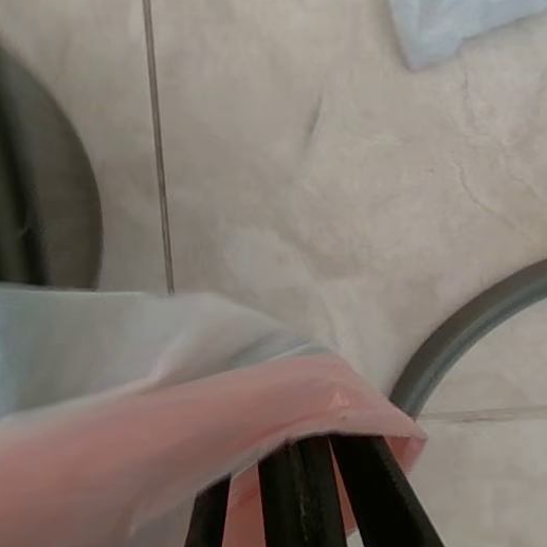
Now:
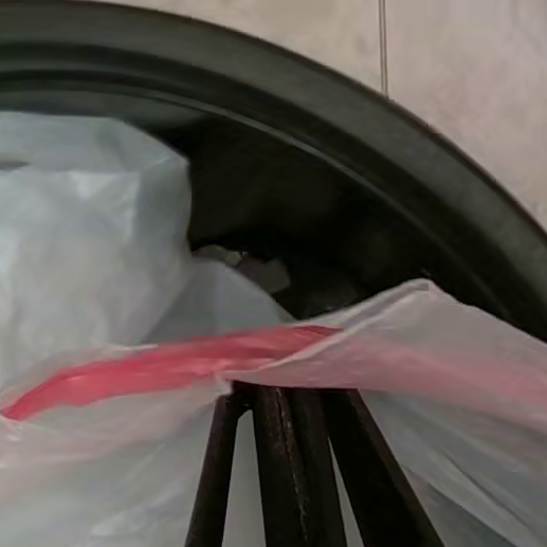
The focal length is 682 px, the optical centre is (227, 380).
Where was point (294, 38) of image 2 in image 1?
out of view
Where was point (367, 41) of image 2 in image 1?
out of view
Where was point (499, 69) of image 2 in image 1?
out of view
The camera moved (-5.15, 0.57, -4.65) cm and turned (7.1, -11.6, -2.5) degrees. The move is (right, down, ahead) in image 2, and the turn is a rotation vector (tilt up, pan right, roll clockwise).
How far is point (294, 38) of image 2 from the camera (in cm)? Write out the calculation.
Match in image 1: out of view, so can't triangulate
Depth ≈ 37.4 cm
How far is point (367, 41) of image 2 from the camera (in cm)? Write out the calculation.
Match in image 1: out of view, so can't triangulate
Depth ≈ 36.0 cm
